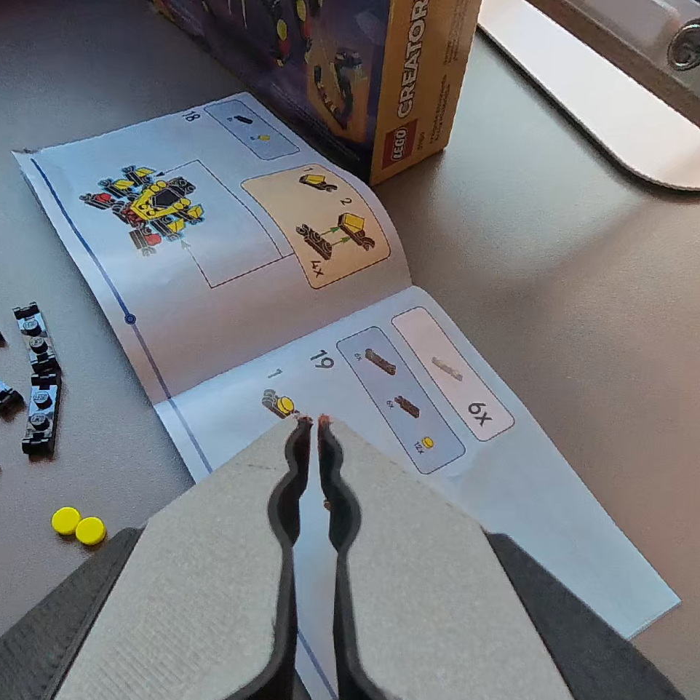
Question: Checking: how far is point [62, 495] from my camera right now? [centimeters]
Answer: 16.6 cm

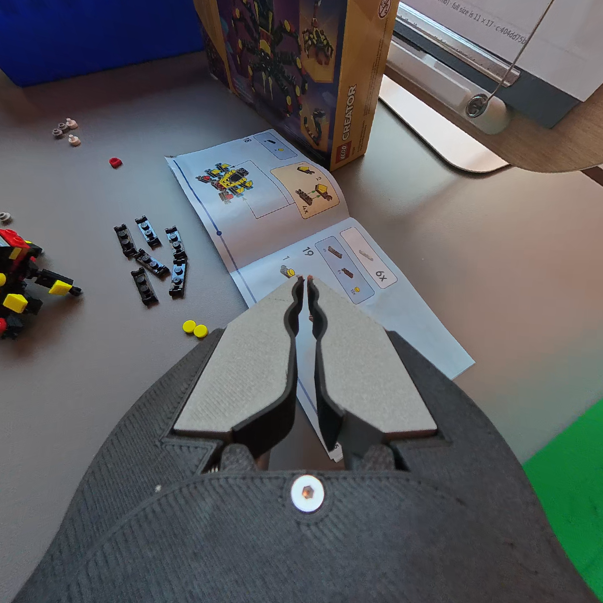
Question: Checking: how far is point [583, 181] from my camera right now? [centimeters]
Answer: 23.7 cm

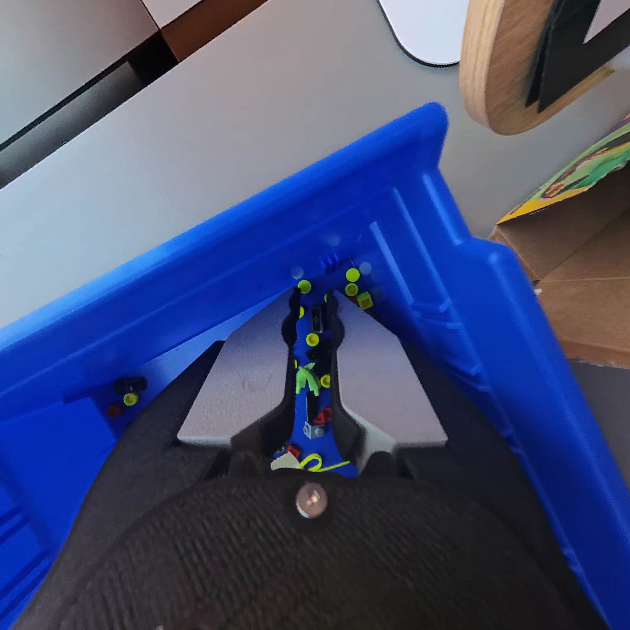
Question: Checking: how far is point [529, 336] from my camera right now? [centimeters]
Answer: 6.0 cm

